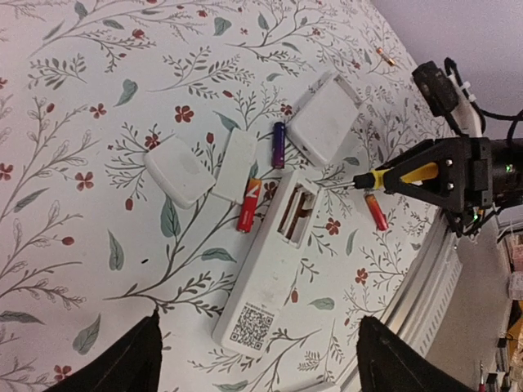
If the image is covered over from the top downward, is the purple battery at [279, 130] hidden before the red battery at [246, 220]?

Yes.

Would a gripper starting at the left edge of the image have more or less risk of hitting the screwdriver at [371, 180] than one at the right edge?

Less.

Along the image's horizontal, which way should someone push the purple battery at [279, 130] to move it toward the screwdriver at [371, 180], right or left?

Right.

